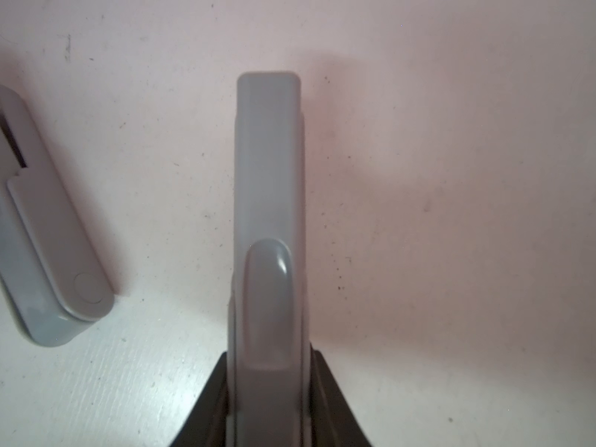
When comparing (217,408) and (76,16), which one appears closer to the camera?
(217,408)

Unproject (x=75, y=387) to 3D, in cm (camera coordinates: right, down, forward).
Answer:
(-12.1, 8.3, 12.5)

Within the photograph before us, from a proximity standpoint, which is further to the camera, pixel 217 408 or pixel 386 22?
pixel 386 22

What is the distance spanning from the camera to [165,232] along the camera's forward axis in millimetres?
131

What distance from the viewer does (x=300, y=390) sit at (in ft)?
0.257

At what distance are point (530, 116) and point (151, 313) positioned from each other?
217mm

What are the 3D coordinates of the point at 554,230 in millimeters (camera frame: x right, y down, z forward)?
(122, 3, 132)

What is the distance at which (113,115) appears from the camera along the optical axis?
135mm

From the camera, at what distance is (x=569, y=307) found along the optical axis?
12.9cm

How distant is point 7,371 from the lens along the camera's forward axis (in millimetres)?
126

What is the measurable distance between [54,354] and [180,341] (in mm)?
73

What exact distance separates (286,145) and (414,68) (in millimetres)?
98

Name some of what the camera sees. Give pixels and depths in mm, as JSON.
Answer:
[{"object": "grey pruning pliers", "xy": [267, 194], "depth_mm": 84}]

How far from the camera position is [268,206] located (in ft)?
0.274

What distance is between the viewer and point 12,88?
137mm

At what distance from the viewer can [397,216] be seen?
0.434ft

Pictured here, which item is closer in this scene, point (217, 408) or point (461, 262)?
point (217, 408)

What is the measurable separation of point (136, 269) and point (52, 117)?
0.100 meters
